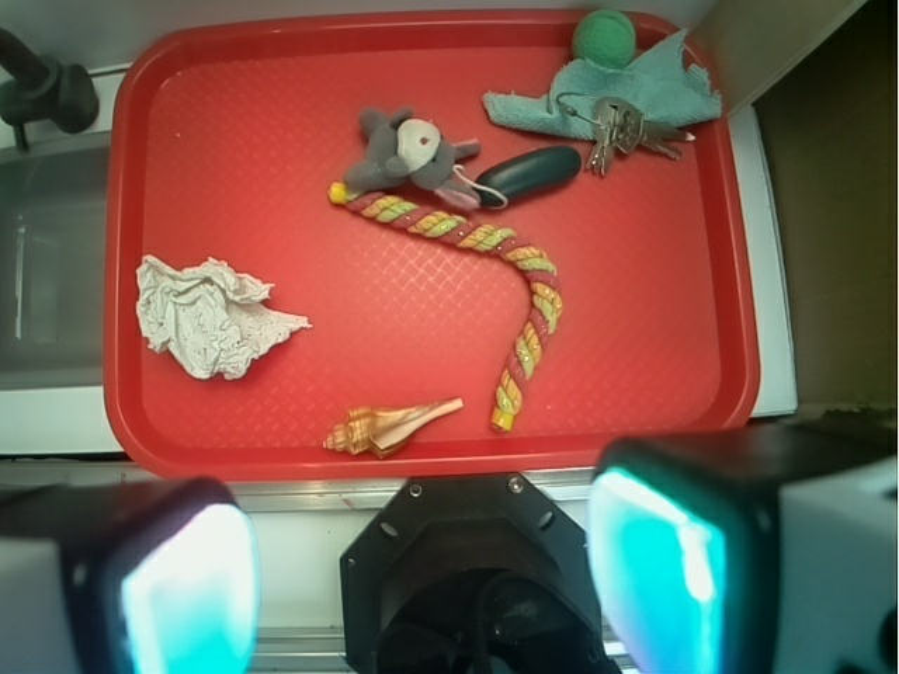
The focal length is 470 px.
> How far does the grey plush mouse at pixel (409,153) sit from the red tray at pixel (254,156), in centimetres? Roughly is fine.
11 cm
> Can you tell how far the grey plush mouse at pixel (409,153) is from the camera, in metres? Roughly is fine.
0.28 m
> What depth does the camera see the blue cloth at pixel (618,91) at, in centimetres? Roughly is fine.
30 cm
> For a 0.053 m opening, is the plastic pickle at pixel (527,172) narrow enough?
yes
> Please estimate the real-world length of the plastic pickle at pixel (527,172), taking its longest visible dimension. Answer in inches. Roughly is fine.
3 in
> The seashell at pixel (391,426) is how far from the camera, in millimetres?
280 mm
